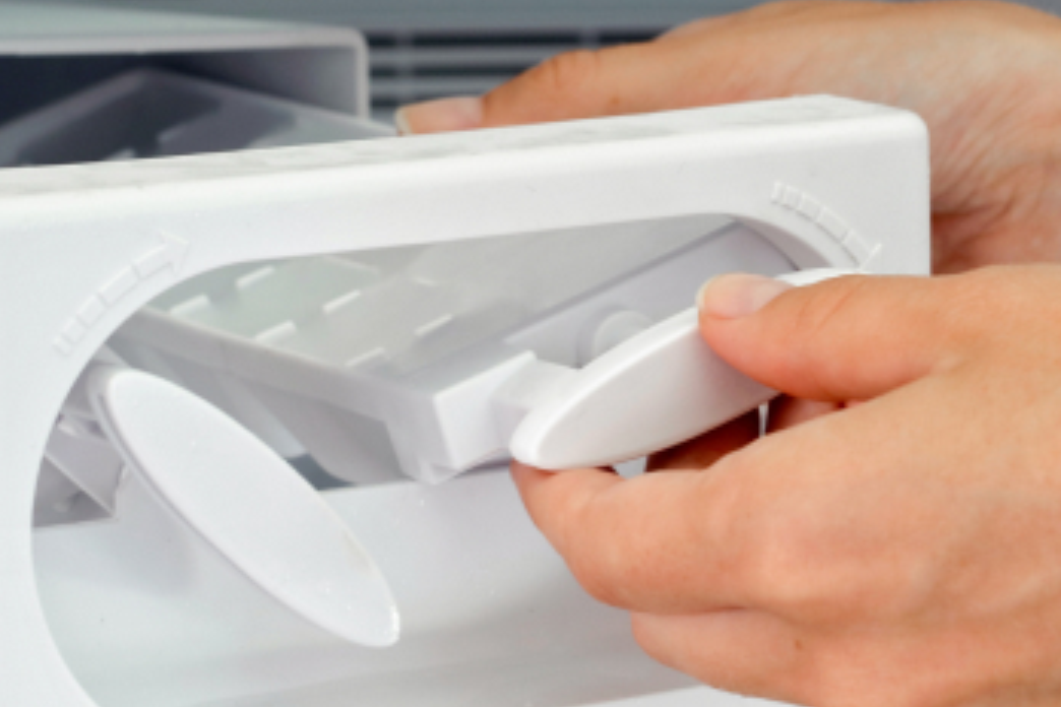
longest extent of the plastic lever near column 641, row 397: 66 millimeters
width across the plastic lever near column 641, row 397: 19 millimeters
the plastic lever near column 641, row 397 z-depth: 489 millimeters
